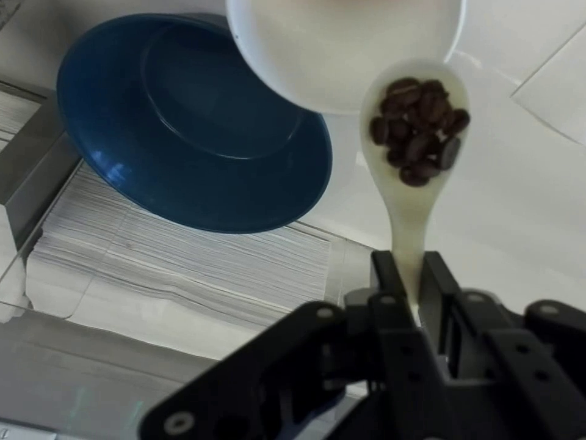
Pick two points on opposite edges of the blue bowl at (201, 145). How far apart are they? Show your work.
Real span ~ 17.0 cm
Opposite edges: (87, 33), (292, 221)
Span in pixels = sqrt((292 - 87)**2 + (221 - 33)**2) = 278 px
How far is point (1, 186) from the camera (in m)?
0.288
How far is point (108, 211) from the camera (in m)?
0.361
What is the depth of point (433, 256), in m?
0.161
